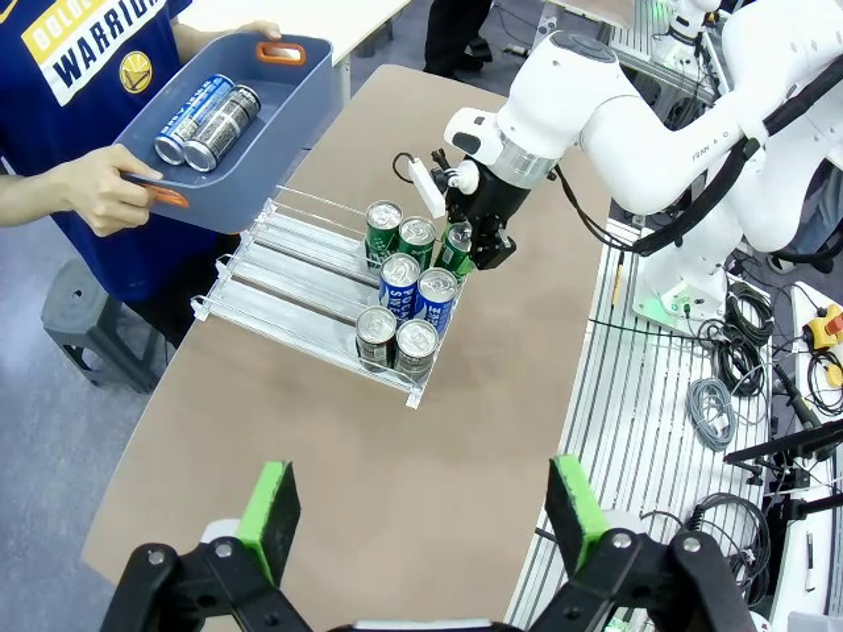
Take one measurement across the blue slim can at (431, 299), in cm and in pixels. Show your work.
True size ≈ 4.7 cm
Endpoints: (417, 296), (452, 305)
Size in the image = sqrt((452 - 417)^2 + (305 - 296)^2) = 36 px
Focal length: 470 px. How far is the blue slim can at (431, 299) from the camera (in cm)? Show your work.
Distance = focal length * true size / size in the image = 470 * 4.7 / 36 = 61.4 cm
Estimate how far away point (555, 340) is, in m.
0.746
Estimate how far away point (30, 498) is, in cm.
122.8
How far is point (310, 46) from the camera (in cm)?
55.4
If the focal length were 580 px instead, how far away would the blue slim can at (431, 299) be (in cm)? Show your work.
Distance = focal length * true size / size in the image = 580 * 4.7 / 36 = 75.7 cm
